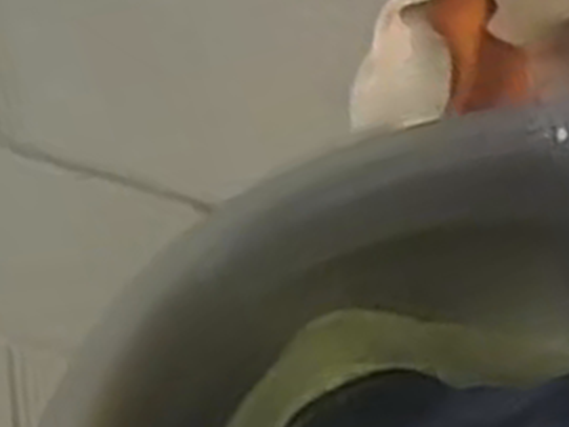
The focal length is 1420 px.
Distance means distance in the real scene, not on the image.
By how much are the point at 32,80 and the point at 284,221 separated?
42.7cm

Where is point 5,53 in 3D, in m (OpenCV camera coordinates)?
(-0.185, -0.106, 0.930)

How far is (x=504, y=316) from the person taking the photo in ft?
1.88

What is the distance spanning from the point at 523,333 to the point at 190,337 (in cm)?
13.5

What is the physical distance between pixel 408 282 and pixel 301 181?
5.8cm

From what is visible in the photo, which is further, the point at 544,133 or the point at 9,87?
the point at 9,87

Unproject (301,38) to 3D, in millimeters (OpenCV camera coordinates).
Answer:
(10, -105, 857)

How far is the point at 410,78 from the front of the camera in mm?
690

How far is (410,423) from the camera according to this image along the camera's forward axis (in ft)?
1.70

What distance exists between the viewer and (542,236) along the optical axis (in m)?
0.57

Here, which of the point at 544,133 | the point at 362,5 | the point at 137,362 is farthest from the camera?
the point at 362,5

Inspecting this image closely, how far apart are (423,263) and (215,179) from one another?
395mm

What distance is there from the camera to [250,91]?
2.945ft

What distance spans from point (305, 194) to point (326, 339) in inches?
2.30

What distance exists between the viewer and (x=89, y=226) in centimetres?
101.1

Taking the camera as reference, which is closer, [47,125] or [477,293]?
[477,293]

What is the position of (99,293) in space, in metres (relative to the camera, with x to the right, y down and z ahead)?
(-0.136, 0.059, 1.045)

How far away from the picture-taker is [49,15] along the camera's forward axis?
0.89 metres

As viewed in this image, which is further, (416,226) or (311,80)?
(311,80)

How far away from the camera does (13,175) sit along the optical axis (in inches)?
39.69

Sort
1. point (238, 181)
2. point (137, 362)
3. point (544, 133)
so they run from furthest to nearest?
point (238, 181) → point (544, 133) → point (137, 362)

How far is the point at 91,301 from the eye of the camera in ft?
3.45

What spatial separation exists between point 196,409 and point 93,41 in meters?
0.41
